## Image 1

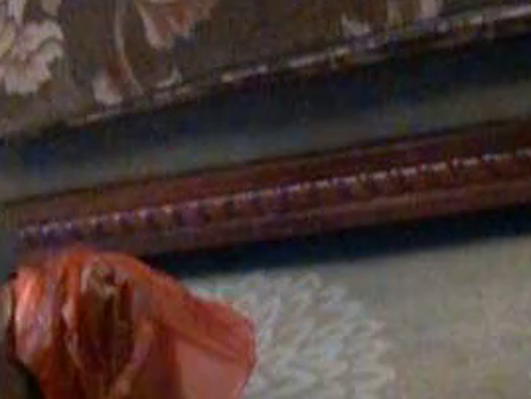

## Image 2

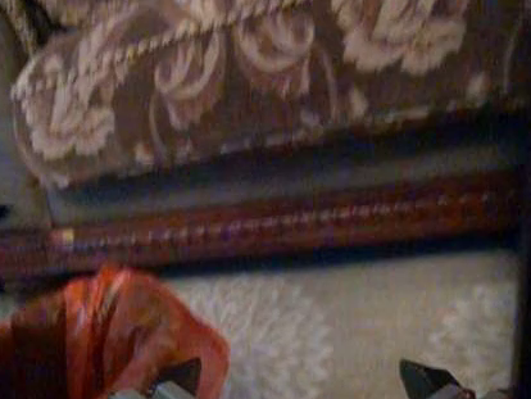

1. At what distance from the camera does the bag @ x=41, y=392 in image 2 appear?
~18.0 inches
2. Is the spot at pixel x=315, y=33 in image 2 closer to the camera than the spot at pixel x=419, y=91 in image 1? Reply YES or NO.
YES
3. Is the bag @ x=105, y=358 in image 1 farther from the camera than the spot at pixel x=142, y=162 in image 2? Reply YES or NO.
NO
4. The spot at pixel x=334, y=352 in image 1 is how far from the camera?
~32.7 inches
